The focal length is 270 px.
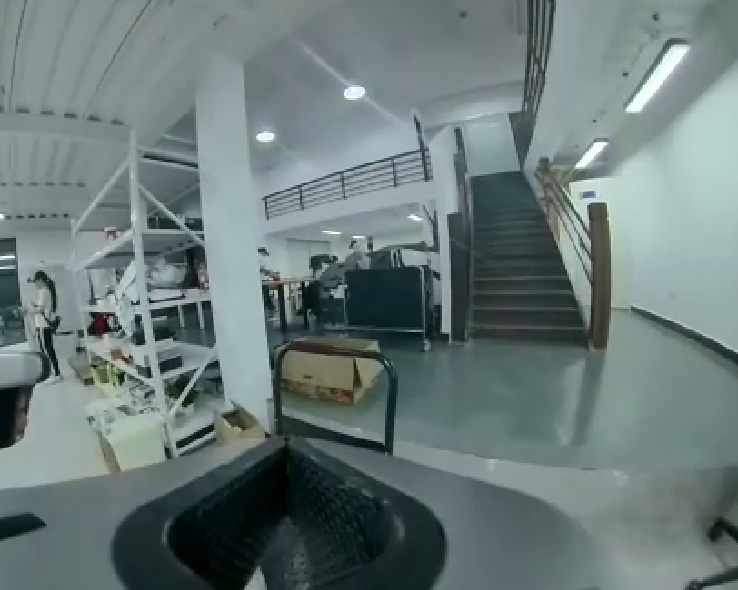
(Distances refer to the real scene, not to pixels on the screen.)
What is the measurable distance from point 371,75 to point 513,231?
4.523 meters

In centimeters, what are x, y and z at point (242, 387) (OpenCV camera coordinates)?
(-76.7, 58.7, 152.7)

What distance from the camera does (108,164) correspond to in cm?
226.5

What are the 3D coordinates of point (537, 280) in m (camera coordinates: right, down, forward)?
(2.093, -0.189, 3.373)

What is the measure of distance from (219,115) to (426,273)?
223.0 cm

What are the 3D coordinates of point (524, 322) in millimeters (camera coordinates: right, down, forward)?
(1677, 271, 2934)

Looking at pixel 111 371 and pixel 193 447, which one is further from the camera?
pixel 111 371

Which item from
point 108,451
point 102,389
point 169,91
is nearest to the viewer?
point 108,451

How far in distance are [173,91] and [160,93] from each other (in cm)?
26.1

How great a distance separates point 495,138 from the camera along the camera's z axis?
6.989 m

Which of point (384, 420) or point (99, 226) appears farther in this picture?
point (99, 226)

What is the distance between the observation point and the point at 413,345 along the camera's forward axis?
2.871 meters

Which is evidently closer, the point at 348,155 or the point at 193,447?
the point at 193,447

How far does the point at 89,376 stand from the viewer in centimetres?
226.5

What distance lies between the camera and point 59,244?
3.177 meters

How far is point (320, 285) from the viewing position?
3925 mm

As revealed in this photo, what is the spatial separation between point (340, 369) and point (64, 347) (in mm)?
5865

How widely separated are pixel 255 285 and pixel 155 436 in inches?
42.55

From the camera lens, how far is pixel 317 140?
25.861ft

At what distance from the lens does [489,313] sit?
124.81 inches

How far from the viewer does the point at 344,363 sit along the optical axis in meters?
1.614

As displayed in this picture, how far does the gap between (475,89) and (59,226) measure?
9.968 metres

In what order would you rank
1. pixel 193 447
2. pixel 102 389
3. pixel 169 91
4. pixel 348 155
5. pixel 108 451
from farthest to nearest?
pixel 348 155 → pixel 102 389 → pixel 169 91 → pixel 193 447 → pixel 108 451
